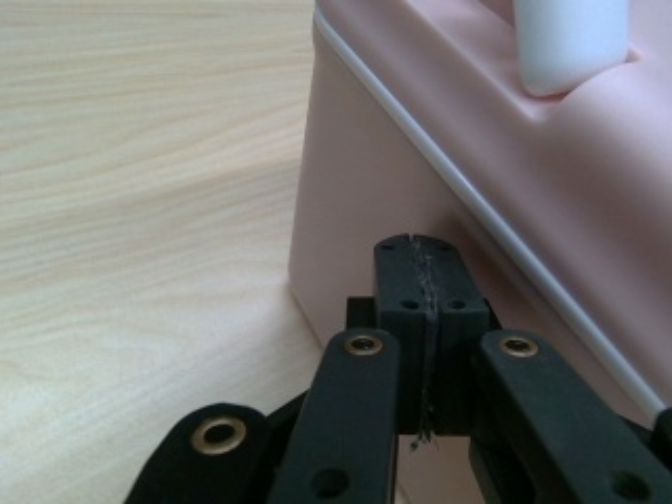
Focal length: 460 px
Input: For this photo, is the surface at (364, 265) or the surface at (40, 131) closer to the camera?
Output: surface at (364, 265)
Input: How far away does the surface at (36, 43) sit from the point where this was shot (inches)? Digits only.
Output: 11.6
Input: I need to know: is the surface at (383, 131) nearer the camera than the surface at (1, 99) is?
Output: Yes
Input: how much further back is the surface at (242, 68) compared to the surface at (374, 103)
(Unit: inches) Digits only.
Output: 7.8
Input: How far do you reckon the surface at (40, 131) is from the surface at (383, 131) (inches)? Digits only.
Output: 8.4
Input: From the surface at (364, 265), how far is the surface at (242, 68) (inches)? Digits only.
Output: 8.6
